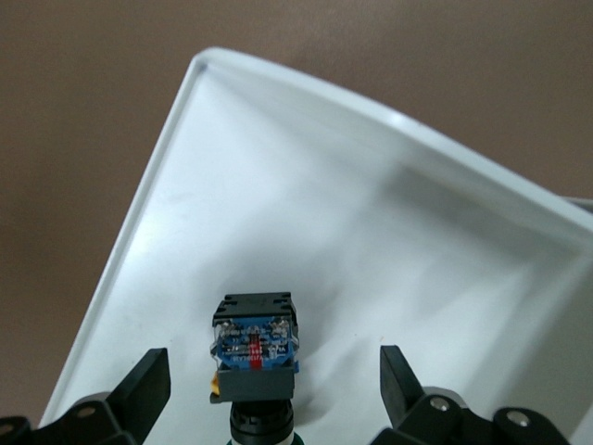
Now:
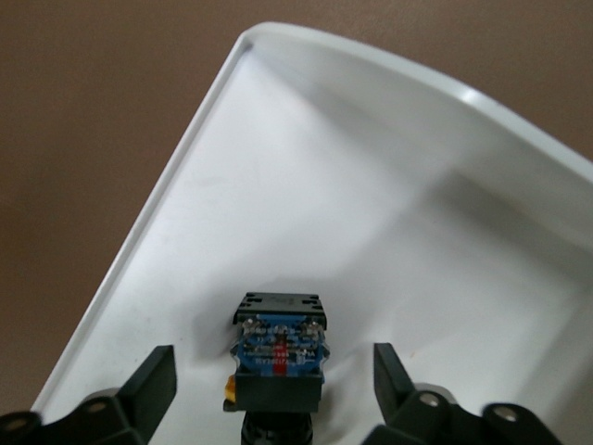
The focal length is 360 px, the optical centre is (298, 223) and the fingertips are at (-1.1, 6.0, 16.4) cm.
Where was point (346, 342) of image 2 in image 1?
[321, 331]
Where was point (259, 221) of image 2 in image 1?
[231, 228]
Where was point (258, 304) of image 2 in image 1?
[234, 307]
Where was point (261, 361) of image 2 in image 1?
[238, 358]
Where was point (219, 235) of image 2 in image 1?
[195, 243]
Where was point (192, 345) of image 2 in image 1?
[181, 344]
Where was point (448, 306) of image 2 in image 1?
[414, 291]
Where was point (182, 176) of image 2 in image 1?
[155, 194]
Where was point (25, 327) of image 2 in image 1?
[34, 334]
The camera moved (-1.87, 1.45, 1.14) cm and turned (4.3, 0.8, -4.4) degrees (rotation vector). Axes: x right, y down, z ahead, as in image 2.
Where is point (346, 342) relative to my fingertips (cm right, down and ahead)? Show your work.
Same point in image 1: (321, 331)
Lens distortion: small
With the camera's turn undone = (321, 331) rotated by (-4.3, -0.8, 4.4) degrees = (307, 362)
Shift in x = 307 - 346 = -39 px
Pixels from centre = 307 - 298 = 9 px
Depth = (focal length · move right - pixels from centre · move ahead) / shift = (360 · (-1.87) - 9 · 1.14) / (-39) = (-673.2 - 10.26) / (-39) = -683.46 / (-39) = 17.5 cm
Right of the camera = (x - centre x) · depth / focal length = (346 - 298) · 17.5 / 360 = 2.3 cm
Down from the camera = (y - centre y) · depth / focal length = (342 - 223) · 17.5 / 360 = 5.8 cm
Offset = (right, down, depth) - fingertips = (2.3, 5.8, 17.5) - (-1.1, 6.0, 16.4) = (3.4, -0.2, 1.1) cm
If I closed now, would that point be between the fingertips? maybe
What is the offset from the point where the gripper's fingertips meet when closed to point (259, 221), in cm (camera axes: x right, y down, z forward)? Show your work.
Same point in image 1: (231, 228)
Lens distortion: small
With the camera's turn undone = (231, 228) rotated by (-4.3, -0.8, 4.4) degrees = (224, 250)
Shift in x = 224 - 259 = -35 px
Pixels from centre = 224 - 298 = -74 px
Depth = (focal length · move right - pixels from centre · move ahead) / shift = (360 · (-1.87) - (-74) · 1.14) / (-35) = (-673.2 - (-84.36)) / (-35) = -588.84 / (-35) = 16.8 cm
Right of the camera = (x - centre x) · depth / focal length = (259 - 298) · 16.8 / 360 = -1.8 cm
Down from the camera = (y - centre y) · depth / focal length = (221 - 223) · 16.8 / 360 = -0.1 cm
Offset = (right, down, depth) - fingertips = (-1.8, -0.1, 16.8) - (-1.1, 6.0, 16.4) = (-0.7, -6.1, 0.4) cm
If I closed now, would that point be between the fingertips? no
